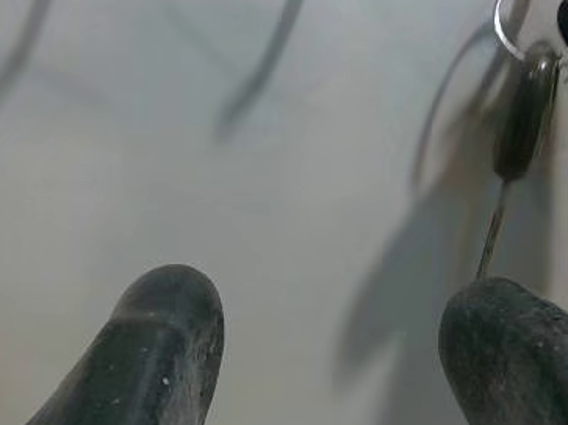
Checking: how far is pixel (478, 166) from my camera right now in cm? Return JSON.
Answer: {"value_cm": 17.6}
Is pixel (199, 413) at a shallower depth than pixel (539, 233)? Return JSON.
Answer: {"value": true}
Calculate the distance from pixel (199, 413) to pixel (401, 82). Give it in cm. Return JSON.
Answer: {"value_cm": 11.0}
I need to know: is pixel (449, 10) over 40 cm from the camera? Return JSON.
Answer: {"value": false}
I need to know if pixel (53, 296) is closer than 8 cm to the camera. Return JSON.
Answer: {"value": false}
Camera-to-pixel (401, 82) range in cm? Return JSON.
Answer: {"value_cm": 16.8}
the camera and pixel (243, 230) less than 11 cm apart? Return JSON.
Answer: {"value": false}
